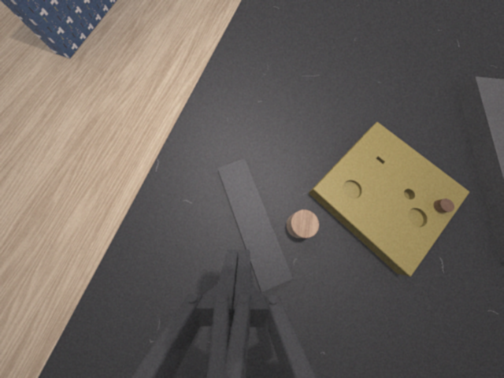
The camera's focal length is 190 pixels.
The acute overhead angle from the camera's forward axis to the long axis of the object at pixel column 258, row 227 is 25°.
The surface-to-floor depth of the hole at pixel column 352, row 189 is 0.4 centimeters.
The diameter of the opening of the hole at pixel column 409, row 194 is 1.1 centimeters.
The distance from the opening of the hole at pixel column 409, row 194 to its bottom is 0.7 centimeters.
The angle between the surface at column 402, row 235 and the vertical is 90°.
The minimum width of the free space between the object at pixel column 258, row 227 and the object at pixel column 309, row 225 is 1.4 centimeters.
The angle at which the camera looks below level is 75°.
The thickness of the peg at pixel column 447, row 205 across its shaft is 1.3 centimeters.
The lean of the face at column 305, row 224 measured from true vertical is 90°.
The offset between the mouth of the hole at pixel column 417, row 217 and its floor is 0.4 centimeters.
